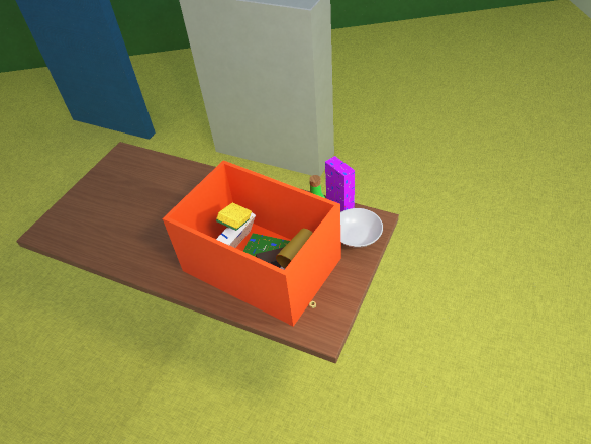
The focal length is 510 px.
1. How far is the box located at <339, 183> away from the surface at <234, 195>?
0.32 m.
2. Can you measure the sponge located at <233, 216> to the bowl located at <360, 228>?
0.39 m.
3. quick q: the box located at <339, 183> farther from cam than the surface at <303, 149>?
No.
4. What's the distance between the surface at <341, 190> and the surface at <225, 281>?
0.43 m.
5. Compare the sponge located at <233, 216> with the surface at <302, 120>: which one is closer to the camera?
The sponge located at <233, 216>.
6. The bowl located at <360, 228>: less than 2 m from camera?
Yes.
